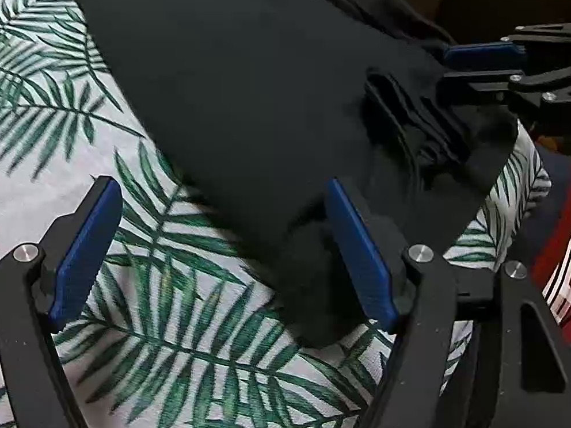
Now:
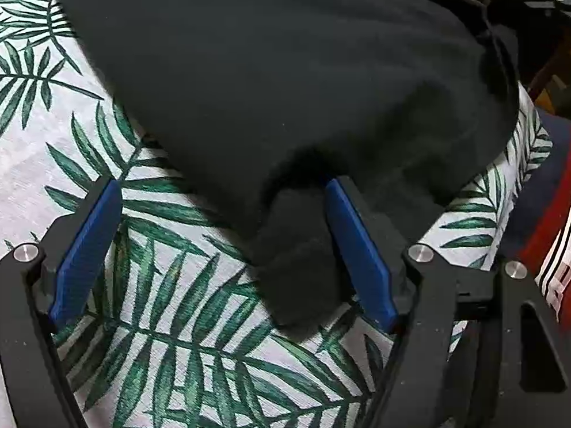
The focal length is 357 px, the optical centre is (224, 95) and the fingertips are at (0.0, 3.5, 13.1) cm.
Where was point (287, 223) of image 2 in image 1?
[307, 248]
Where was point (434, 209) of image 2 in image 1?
[439, 243]
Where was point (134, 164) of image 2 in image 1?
[176, 200]
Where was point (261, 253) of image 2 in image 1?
[284, 278]
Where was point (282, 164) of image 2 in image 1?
[314, 204]
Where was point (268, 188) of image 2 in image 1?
[295, 221]
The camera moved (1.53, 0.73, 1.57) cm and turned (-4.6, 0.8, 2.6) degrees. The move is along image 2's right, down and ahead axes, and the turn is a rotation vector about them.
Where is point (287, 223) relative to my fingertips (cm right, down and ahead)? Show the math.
Match in image 1: (307, 248)
Lens distortion: too large to triangulate
Depth: about 11.3 cm
Right of the camera: about 2.1 cm
Down from the camera: about 4.3 cm
Offset = (right, down, depth) - fingertips = (2.1, 4.3, 11.3) - (0.0, 3.5, 13.1) = (2.1, 0.8, -1.8) cm
Between the fingers? maybe
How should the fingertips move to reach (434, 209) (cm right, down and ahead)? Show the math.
Match in image 1: (439, 243)
Lens distortion: too large to triangulate
Depth: about 12.8 cm
Right of the camera: about 9.0 cm
Down from the camera: about 4.9 cm
Offset = (right, down, depth) - fingertips = (9.0, 4.9, 12.8) - (0.0, 3.5, 13.1) = (9.0, 1.4, -0.3) cm
Between the fingers? no
